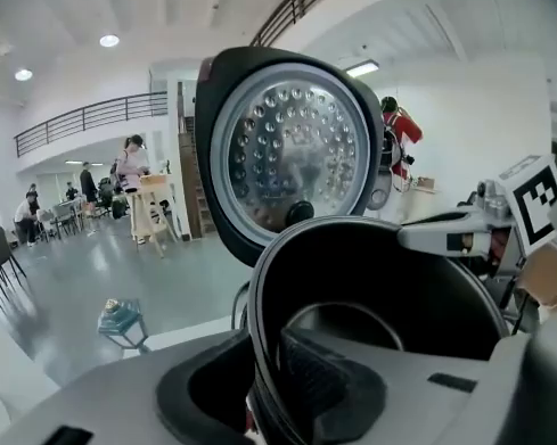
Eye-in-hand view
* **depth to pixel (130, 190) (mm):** 1641
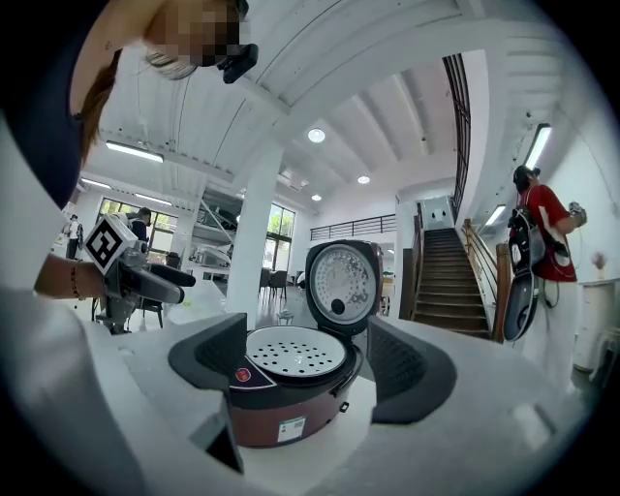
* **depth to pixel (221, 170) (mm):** 2532
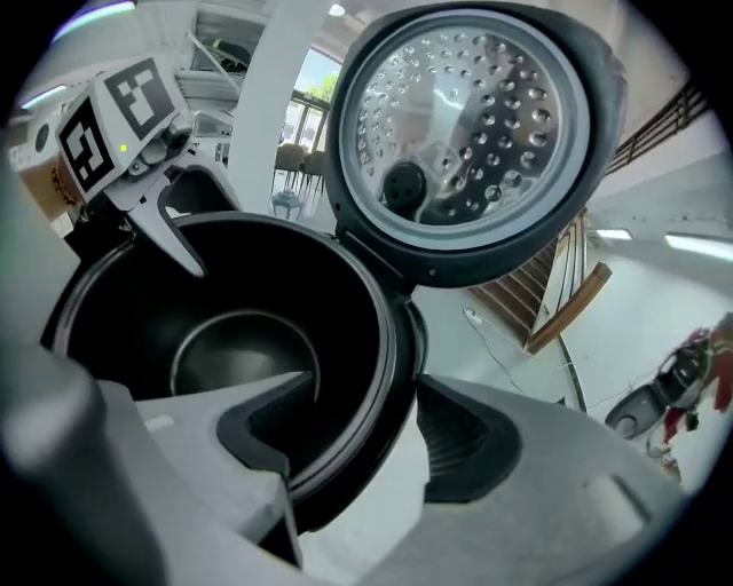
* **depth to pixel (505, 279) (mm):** 1943
